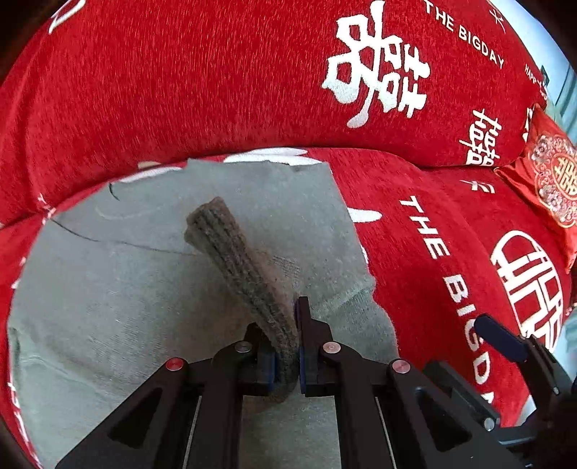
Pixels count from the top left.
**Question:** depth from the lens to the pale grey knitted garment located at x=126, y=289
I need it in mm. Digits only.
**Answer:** 150

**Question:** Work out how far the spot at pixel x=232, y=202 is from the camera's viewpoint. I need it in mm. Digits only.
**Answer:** 214

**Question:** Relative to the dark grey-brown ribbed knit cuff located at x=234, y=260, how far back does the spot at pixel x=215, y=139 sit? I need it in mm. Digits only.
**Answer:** 184

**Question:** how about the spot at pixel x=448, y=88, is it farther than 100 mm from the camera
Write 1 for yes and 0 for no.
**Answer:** 1

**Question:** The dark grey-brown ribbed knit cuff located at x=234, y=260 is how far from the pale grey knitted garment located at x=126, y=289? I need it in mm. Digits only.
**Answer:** 151

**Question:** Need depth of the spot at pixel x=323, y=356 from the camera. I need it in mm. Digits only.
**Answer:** 75

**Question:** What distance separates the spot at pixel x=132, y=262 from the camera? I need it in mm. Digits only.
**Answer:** 165

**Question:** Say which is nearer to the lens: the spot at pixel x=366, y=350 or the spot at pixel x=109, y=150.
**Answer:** spot at pixel x=366, y=350

